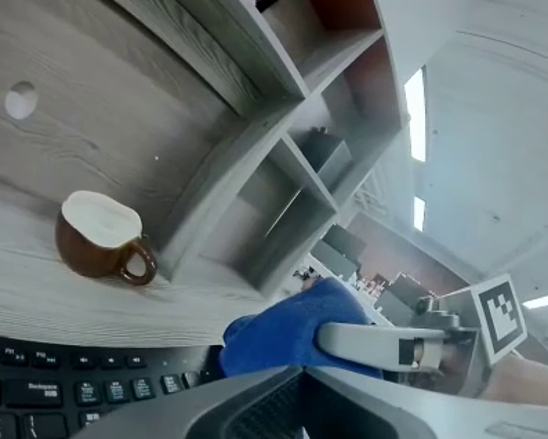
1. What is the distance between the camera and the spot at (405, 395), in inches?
Roughly 2.1 inches from the viewpoint.
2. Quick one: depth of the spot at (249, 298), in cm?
42.7 centimetres from the camera.
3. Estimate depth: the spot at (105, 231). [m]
I'd say 0.192 metres.
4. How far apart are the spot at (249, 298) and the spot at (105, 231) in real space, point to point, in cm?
approx 31.1 centimetres
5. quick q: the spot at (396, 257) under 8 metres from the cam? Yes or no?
yes
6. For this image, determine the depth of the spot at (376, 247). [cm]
Close to 513.6 centimetres.
